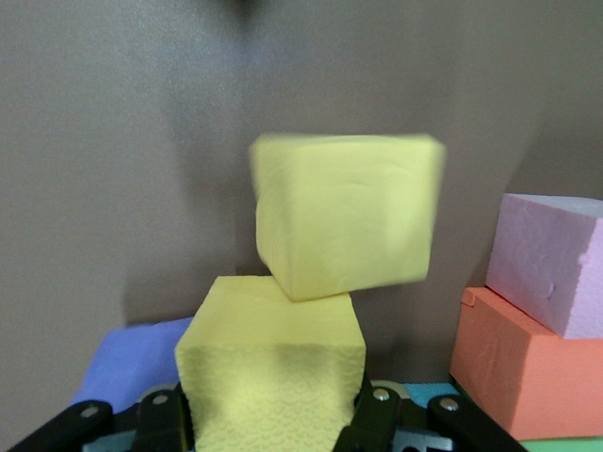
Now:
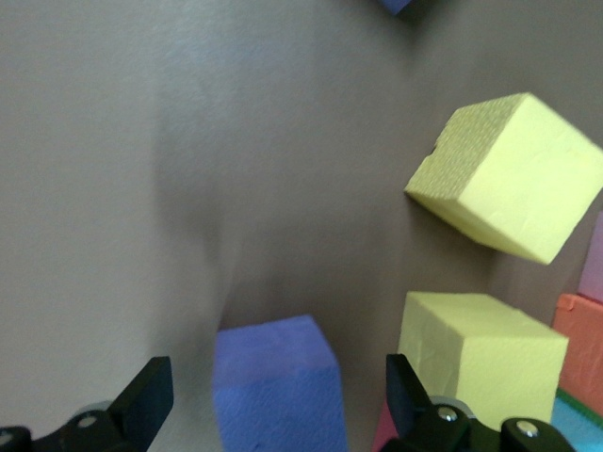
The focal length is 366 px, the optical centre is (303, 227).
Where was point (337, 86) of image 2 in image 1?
[161, 75]
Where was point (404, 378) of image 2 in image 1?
on the gripper
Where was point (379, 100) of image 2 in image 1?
[214, 87]
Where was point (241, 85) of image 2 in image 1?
[45, 85]
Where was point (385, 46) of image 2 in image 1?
[213, 22]
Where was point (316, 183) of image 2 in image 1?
[153, 188]
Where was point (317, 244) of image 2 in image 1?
[165, 254]
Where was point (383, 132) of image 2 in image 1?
[225, 124]
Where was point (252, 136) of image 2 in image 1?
[69, 142]
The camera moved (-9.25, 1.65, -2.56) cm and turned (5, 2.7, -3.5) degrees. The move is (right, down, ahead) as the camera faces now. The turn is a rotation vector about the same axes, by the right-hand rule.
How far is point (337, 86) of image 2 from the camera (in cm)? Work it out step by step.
Same point in image 1: (161, 75)
Lens distortion: small
With the camera's turn undone = (161, 75) rotated by (-5, -2.7, 3.5) degrees = (154, 100)
Disparity in x = 154 - 337 = -183 px
Pixels from centre = 154 - 303 = -149 px
Depth = (focal length * move right - pixels from centre * move ahead) / disparity = (366 * (-9.25) - (-149) * (-2.56)) / (-183) = (-3385.5 - 381.44) / (-183) = -3766.94 / (-183) = 20.6 cm
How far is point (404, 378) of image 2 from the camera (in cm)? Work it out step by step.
Same point in image 1: it moves with the camera, so can't triangulate
Depth ~ 12.6 cm
